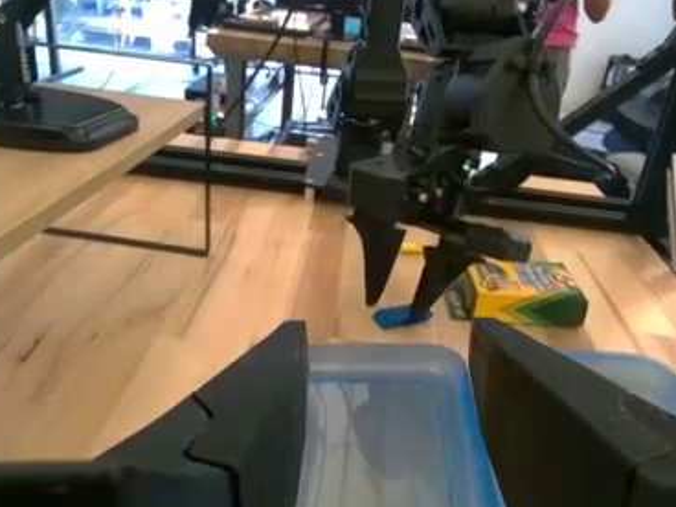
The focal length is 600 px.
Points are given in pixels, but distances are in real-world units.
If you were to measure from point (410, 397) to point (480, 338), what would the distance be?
336mm

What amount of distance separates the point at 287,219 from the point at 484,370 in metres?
0.585

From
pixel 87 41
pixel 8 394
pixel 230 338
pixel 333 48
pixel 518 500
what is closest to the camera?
pixel 518 500

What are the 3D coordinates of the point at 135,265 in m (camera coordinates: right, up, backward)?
(-0.188, -0.011, -0.548)

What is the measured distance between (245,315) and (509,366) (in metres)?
0.424

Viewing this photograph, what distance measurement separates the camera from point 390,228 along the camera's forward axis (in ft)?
1.684

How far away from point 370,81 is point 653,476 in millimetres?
641

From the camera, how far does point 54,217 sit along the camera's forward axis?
307 mm

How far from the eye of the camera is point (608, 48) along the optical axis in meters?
3.686

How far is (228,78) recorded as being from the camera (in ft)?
6.642

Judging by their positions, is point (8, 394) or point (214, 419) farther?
point (8, 394)

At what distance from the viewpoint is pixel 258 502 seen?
0.068 m

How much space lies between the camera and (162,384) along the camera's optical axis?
40.9cm

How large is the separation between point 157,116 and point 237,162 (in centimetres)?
31.6

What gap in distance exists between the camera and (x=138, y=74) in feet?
12.246

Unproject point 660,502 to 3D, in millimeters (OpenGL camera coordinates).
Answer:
(29, -23, -54)

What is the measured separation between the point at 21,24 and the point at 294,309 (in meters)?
0.297

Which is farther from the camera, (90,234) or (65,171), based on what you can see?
(90,234)

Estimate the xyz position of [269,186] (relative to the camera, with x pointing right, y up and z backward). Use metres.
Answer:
(-0.087, 0.085, -0.751)

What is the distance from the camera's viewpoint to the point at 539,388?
0.078 m

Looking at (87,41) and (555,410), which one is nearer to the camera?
(555,410)

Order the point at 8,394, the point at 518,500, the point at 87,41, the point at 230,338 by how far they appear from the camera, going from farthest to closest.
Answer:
the point at 87,41
the point at 230,338
the point at 8,394
the point at 518,500

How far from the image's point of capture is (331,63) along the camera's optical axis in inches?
74.06
